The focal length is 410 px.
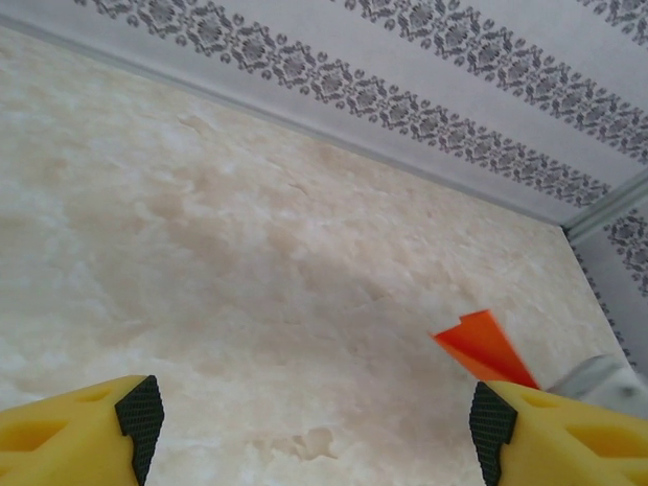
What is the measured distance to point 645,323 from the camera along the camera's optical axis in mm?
749

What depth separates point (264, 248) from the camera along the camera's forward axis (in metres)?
0.46

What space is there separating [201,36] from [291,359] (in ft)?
1.39

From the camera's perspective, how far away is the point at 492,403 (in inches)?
3.36

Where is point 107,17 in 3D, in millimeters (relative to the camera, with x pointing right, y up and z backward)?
(-270, 281, -503)

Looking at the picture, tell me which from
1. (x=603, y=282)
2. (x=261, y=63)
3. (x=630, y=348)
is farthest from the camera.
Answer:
(x=603, y=282)

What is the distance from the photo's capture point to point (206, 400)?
34.0 centimetres

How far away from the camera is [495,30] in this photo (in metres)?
0.56

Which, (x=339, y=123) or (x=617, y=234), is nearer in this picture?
(x=339, y=123)

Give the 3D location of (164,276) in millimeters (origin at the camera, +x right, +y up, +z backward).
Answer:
(-151, -32, -385)

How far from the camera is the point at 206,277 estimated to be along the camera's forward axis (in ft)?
1.33

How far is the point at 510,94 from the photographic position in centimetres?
64.1

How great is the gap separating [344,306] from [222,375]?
16.3 centimetres

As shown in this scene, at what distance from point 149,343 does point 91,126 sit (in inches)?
10.14

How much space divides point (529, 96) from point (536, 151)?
0.404 ft

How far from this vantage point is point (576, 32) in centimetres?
57.3

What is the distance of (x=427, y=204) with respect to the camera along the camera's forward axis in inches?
26.26

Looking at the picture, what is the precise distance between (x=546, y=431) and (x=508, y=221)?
0.76 m

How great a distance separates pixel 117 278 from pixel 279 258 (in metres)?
0.17

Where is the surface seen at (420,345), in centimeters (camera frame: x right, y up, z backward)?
(11.4, -12.1, -48.7)

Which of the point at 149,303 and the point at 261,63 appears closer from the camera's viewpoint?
the point at 149,303

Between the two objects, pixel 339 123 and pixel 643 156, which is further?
pixel 643 156

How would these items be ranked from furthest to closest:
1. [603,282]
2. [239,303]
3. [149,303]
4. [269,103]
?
[603,282]
[269,103]
[239,303]
[149,303]
